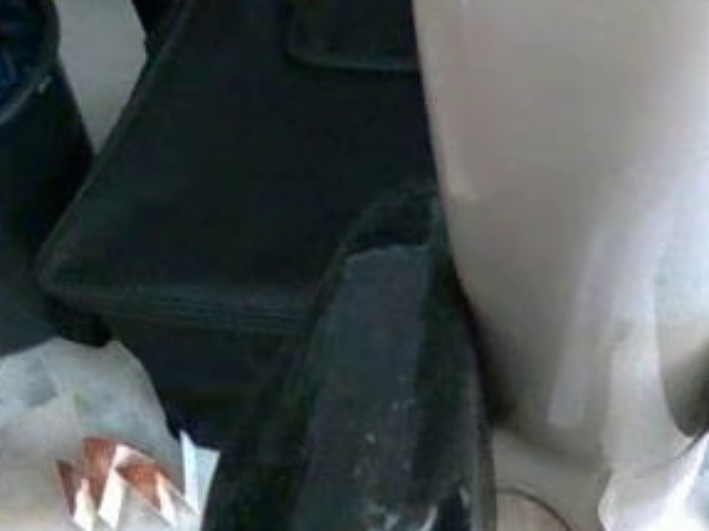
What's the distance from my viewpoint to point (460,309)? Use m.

0.07 meters

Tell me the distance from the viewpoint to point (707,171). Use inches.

2 inches

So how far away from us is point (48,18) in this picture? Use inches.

33 inches

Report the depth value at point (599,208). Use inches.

2 inches

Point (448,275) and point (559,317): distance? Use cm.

1 centimeter

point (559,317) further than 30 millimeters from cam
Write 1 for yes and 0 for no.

1

